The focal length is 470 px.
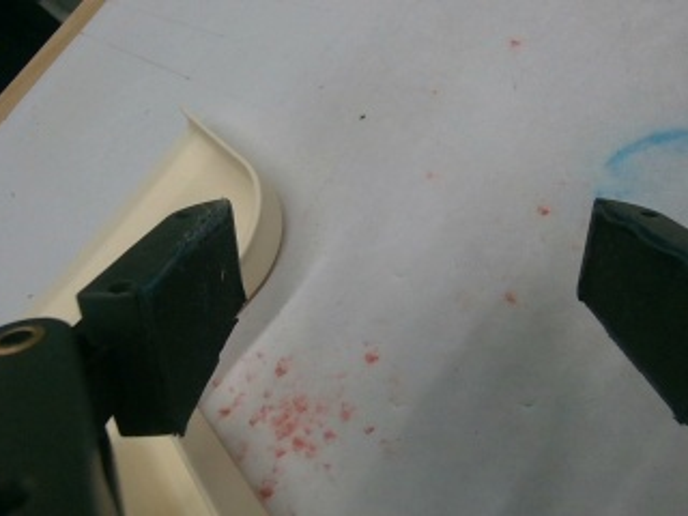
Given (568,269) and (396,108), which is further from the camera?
(396,108)

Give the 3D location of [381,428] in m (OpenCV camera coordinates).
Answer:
(0.011, 0.049, 0.134)

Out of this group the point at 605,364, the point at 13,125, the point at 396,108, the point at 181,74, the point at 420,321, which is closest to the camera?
the point at 605,364

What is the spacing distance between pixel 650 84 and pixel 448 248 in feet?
0.27

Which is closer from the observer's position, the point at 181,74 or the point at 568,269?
the point at 568,269

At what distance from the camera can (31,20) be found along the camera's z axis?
1.39 meters

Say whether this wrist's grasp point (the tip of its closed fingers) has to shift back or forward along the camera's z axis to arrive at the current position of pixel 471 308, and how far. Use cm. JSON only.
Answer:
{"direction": "forward", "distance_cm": 2.9}

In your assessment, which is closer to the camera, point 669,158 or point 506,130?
point 669,158

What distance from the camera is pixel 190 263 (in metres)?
0.09

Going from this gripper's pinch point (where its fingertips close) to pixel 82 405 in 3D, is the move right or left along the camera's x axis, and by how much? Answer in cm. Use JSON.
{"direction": "left", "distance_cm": 4.7}

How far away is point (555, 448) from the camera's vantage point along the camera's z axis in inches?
4.39

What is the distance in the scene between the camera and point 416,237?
0.505ft

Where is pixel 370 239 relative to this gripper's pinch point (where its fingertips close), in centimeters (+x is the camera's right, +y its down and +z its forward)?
(-0.5, -0.2, 5.5)

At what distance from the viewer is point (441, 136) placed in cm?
16.6

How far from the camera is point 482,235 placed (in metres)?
0.14

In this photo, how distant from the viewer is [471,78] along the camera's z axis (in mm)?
170

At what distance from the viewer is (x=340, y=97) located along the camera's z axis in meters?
0.20

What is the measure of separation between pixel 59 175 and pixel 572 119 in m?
0.27

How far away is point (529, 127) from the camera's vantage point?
0.494ft

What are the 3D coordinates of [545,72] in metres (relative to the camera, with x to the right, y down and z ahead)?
(0.070, -0.065, 0.157)

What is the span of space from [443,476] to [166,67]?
0.26 m

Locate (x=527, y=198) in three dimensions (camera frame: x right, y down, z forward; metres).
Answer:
(0.058, -0.018, 0.141)

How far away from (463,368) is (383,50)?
0.14 metres

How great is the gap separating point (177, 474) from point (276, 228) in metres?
0.09

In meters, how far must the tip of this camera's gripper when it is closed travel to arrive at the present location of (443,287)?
0.04

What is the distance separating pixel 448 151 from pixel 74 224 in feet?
0.64

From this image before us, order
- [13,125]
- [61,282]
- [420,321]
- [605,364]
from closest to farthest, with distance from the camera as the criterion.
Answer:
[605,364], [420,321], [61,282], [13,125]
